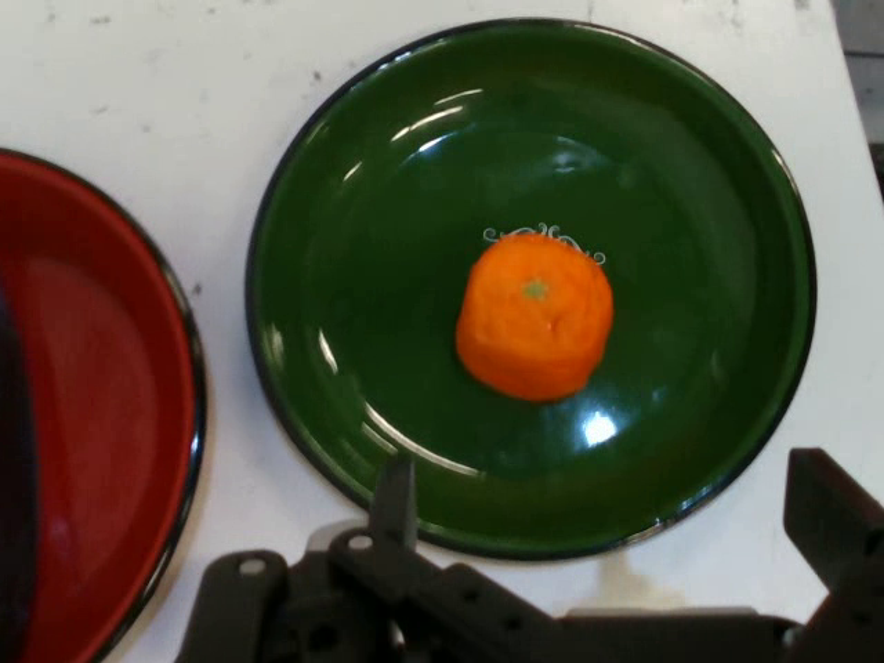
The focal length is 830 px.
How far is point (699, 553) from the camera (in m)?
0.33
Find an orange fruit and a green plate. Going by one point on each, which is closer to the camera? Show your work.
Orange fruit: at (535, 315), depth ~ 31.1 cm
Green plate: at (361, 235), depth ~ 37.4 cm
Depths: 31.1 < 37.4
Closer to the camera: orange fruit
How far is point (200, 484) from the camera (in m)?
0.35
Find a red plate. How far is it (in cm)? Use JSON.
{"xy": [97, 416], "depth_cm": 35.9}
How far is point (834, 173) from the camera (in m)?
0.37
